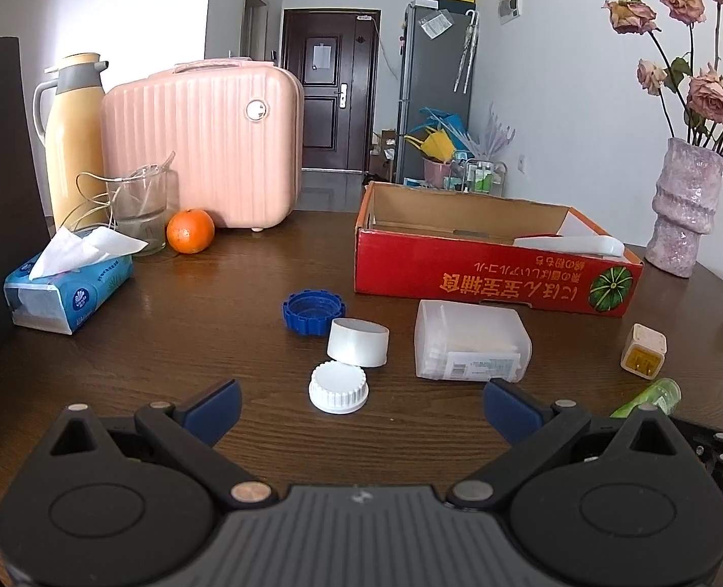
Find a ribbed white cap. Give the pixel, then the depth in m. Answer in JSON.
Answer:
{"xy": [339, 387], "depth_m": 0.243}

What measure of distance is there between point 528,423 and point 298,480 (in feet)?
0.466

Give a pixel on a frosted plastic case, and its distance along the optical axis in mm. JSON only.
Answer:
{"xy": [472, 346], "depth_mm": 256}

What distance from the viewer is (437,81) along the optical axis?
8.465 feet

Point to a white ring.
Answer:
[358,342]

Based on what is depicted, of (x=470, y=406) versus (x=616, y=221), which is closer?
(x=470, y=406)

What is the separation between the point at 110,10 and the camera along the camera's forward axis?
1.786 meters

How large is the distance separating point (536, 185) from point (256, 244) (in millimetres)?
1496

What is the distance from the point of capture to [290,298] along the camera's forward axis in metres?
0.327

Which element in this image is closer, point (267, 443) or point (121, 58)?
point (267, 443)

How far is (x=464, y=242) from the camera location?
342 millimetres

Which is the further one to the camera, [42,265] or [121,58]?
[121,58]

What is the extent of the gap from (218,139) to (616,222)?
111.8cm

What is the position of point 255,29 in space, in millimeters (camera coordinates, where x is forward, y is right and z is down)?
(3149, -1116, -2753)

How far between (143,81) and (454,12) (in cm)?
288.2

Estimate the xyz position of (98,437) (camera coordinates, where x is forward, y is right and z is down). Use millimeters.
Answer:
(66, -60, 33)

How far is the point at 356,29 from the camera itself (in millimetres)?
3715

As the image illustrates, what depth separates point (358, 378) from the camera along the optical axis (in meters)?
0.251

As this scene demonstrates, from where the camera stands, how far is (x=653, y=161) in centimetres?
77.1

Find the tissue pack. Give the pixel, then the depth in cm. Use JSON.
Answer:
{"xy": [69, 285], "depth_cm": 27.1}

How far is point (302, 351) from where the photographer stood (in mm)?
297
